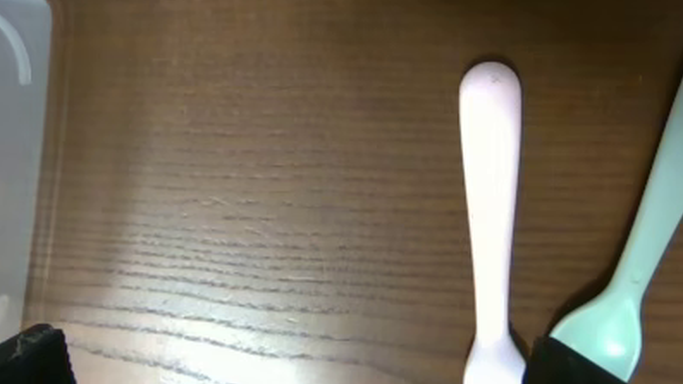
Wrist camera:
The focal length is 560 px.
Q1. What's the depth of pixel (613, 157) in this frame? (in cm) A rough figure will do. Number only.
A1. 22

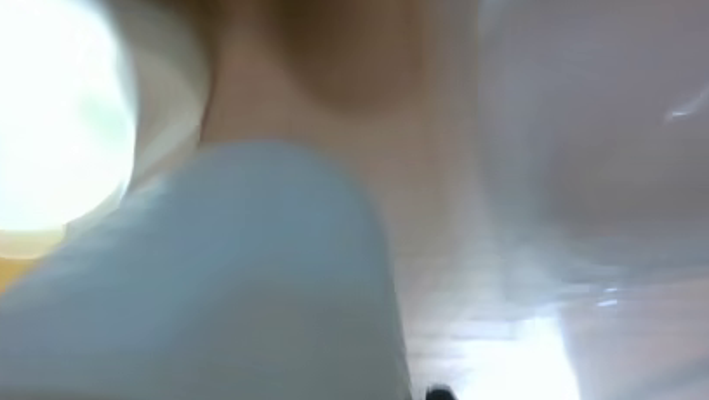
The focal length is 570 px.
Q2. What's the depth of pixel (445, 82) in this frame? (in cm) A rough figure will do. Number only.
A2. 25

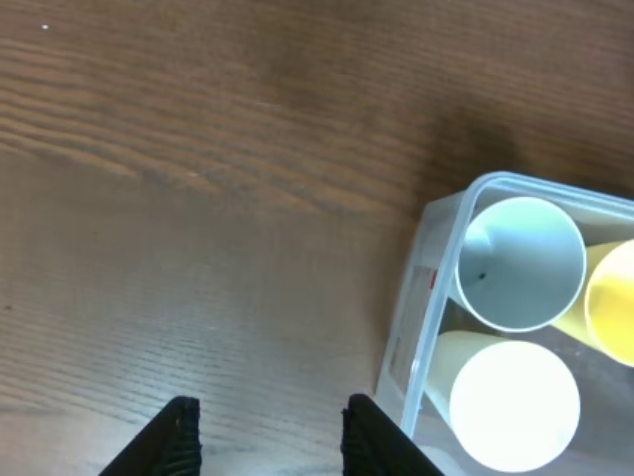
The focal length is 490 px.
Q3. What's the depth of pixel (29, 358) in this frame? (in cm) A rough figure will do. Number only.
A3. 33

